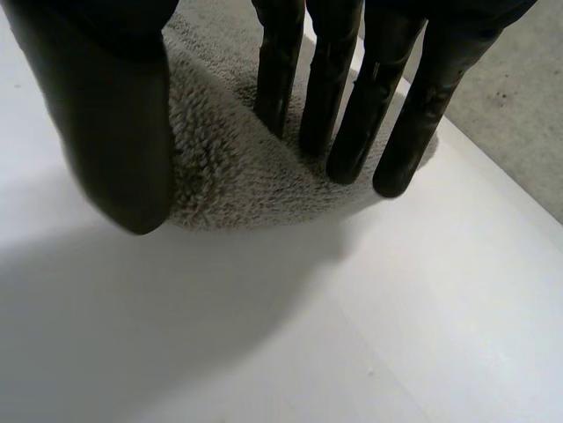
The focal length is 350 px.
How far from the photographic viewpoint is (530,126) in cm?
52.5

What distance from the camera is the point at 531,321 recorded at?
9.15 inches

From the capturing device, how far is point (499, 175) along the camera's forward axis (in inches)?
20.64

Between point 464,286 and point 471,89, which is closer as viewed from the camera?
point 464,286

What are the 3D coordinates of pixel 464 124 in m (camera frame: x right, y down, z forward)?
(0.310, -0.140, 0.576)

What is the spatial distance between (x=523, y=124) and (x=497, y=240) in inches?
13.16

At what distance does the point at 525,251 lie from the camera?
0.32m

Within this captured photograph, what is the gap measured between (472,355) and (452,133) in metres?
0.45

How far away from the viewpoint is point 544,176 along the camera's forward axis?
0.53 meters

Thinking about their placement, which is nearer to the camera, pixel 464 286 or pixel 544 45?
pixel 464 286

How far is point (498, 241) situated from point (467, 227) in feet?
0.15

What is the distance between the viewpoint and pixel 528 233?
0.38 metres

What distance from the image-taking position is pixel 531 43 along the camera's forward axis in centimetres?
50.1

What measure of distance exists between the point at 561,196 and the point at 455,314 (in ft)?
1.55

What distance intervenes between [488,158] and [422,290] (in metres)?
0.47

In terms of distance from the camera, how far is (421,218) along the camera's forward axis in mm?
244

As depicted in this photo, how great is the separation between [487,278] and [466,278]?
28 mm

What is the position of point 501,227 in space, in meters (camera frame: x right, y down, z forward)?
(0.217, 0.019, 0.334)

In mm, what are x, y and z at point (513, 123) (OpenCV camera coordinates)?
(367, -132, 536)

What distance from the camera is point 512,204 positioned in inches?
17.26
